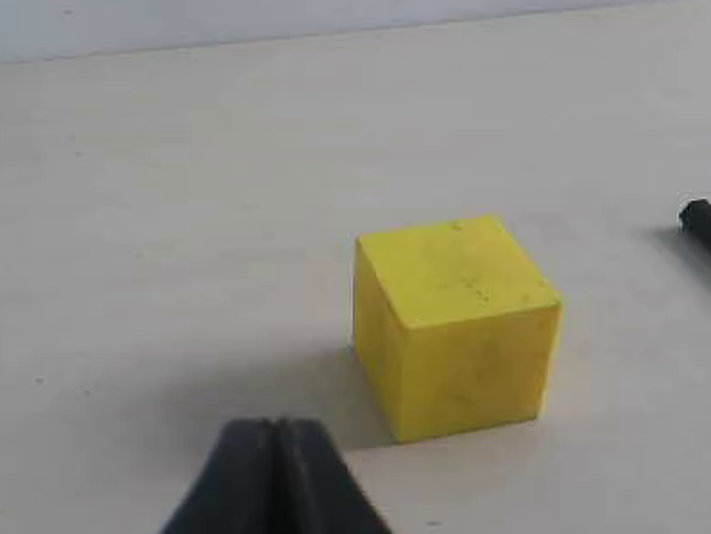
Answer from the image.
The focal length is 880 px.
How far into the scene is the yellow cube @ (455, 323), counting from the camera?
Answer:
316mm
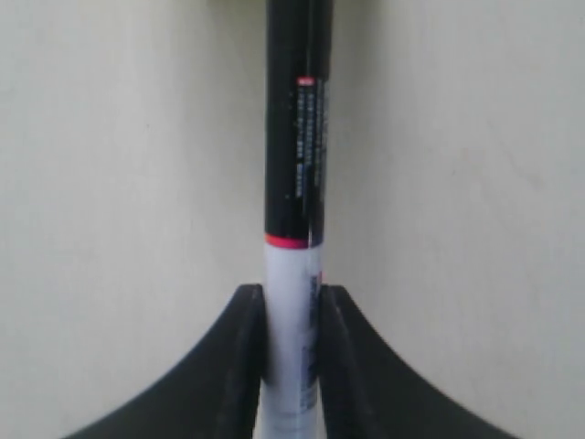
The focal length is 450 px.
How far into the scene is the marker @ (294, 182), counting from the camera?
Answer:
93mm
